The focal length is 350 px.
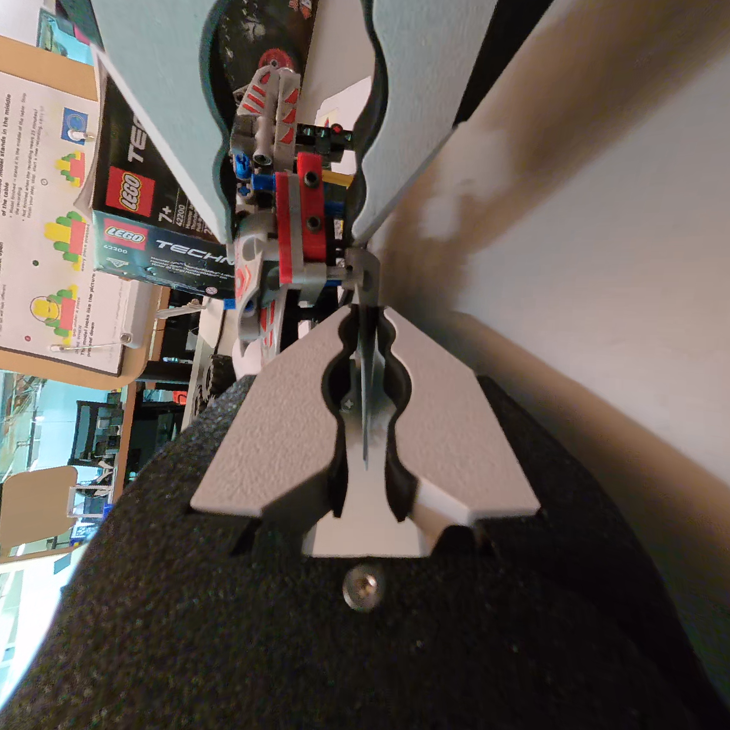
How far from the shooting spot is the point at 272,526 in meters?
0.065

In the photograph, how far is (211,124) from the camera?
82mm

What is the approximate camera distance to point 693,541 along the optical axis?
0.260ft

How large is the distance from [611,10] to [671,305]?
93 mm

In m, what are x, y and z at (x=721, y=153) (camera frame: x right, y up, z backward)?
(0.083, 0.049, -0.078)

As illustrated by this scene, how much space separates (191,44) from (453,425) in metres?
0.098

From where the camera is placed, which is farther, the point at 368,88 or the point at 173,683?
the point at 368,88

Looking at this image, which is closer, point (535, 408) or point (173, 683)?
point (173, 683)

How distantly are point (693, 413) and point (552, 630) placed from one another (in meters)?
0.064

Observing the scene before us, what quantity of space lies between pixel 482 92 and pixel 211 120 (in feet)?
0.214

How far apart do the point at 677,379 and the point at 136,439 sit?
201.8 cm

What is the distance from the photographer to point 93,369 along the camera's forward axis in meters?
0.412

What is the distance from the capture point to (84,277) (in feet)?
1.276

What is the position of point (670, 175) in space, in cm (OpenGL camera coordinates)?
(7.7, 4.8, -8.6)

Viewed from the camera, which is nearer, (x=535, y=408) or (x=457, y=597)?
(x=457, y=597)

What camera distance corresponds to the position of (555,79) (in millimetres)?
112

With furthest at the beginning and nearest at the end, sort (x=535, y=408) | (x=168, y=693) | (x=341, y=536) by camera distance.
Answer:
(x=341, y=536) > (x=535, y=408) > (x=168, y=693)

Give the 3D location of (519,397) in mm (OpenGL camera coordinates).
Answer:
(51, -10, -116)

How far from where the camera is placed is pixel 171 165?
0.312 feet

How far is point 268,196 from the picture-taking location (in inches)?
5.47

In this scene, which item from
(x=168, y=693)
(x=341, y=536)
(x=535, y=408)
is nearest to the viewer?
(x=168, y=693)

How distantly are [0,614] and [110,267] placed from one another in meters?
7.115

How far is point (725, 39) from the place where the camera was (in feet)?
0.257
